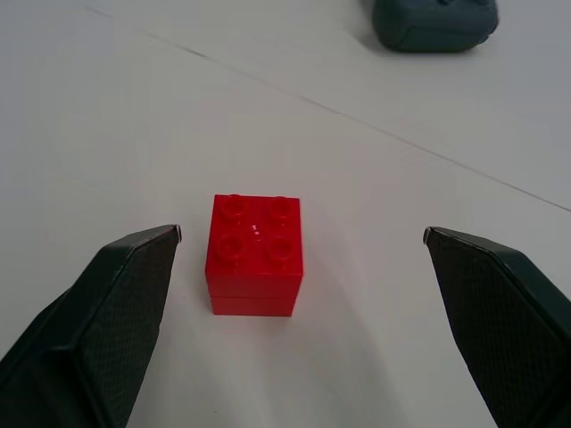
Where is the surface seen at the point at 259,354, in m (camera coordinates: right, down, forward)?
(-0.008, 0.053, 0.131)

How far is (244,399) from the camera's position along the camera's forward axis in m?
0.12

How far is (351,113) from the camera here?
0.697 feet

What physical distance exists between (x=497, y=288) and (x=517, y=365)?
14mm

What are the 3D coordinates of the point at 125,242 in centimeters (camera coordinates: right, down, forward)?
(-3.4, 0.7, 7.6)

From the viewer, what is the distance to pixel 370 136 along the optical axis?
0.20 meters

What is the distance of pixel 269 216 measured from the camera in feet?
0.40

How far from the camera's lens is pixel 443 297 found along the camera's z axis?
9.0 cm

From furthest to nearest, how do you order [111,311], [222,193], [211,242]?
1. [222,193]
2. [211,242]
3. [111,311]

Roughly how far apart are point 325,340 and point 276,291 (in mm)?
33

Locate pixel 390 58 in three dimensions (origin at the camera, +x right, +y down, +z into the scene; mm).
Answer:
(77, -109, 250)

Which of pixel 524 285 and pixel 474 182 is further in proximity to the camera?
pixel 474 182

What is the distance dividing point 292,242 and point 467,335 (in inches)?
2.21

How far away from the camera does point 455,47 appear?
259 mm

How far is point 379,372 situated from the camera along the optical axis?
12.8cm

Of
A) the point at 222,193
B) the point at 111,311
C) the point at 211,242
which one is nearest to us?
the point at 111,311

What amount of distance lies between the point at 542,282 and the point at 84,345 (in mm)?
79

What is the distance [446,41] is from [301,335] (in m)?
0.23

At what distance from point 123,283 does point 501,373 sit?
73 millimetres

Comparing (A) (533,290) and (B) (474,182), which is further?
(B) (474,182)

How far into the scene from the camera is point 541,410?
0.06 metres

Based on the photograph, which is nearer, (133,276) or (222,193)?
(133,276)

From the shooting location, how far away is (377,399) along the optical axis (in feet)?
0.40
